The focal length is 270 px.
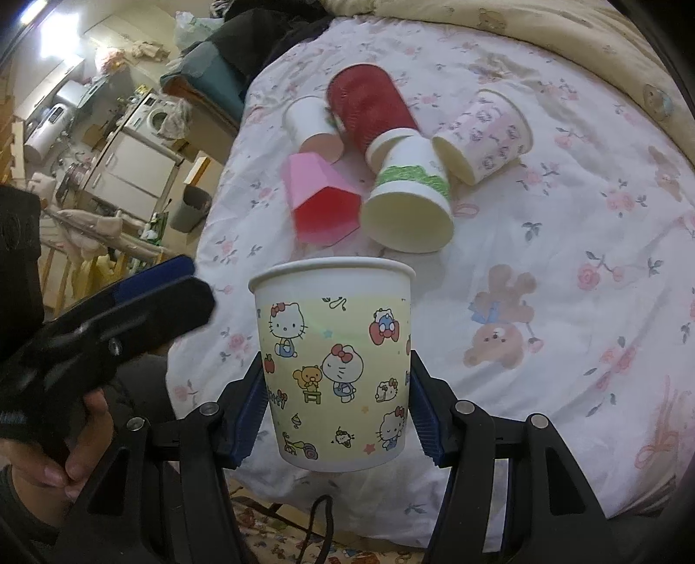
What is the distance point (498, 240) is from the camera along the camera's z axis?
180 mm

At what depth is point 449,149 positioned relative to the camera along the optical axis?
17.3 centimetres

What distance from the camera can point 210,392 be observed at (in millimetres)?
257

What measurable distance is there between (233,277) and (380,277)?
258mm

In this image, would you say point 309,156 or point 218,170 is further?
point 218,170

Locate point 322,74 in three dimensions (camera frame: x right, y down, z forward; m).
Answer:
(-0.027, -0.396, 0.377)

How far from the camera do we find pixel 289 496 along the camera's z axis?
18.4 centimetres

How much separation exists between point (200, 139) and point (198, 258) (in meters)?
0.708

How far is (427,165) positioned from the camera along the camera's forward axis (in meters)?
0.174

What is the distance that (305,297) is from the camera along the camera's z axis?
83mm

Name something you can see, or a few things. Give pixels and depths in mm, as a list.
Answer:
- bed [565,260]: 147 mm
- cartoon-printed cup [335,369]: 81 mm

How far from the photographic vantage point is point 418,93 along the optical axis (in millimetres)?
271

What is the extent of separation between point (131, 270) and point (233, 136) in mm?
1824

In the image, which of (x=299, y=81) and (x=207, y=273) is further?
(x=299, y=81)

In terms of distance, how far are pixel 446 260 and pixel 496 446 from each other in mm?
160

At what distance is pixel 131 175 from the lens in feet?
5.670

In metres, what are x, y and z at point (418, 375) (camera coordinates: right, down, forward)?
(0.032, 0.034, 0.097)

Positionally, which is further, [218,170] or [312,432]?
[218,170]
